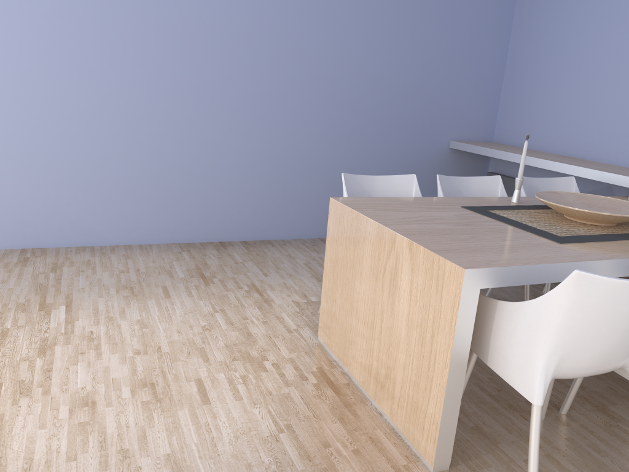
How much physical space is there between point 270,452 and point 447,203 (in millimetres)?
1401

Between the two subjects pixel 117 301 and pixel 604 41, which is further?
pixel 604 41

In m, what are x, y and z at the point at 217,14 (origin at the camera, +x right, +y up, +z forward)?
(-0.66, 1.51, 3.71)

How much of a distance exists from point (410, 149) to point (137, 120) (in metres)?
2.18

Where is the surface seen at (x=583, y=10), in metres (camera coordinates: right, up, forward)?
(1.95, 1.64, 3.96)

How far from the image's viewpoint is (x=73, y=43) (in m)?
3.43

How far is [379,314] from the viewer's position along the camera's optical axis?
83.0 inches

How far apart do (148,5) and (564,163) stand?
2911mm

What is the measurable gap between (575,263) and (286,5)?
2896 millimetres

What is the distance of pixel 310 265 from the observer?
3.80 meters

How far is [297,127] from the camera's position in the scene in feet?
13.6

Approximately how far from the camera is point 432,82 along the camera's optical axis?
4.48 m

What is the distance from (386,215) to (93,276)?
1954mm

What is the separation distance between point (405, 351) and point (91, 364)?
132 cm

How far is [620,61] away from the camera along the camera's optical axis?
370cm

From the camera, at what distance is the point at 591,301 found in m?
1.48

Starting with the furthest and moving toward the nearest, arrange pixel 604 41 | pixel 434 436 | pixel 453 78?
pixel 453 78 > pixel 604 41 > pixel 434 436

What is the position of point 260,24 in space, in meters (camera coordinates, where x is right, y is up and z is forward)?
(-0.38, 1.49, 3.83)

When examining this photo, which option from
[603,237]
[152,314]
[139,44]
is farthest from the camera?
[139,44]

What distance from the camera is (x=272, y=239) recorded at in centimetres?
433

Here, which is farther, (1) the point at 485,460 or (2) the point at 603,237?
(2) the point at 603,237

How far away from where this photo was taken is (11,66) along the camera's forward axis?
335 centimetres

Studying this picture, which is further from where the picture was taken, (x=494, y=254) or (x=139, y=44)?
(x=139, y=44)
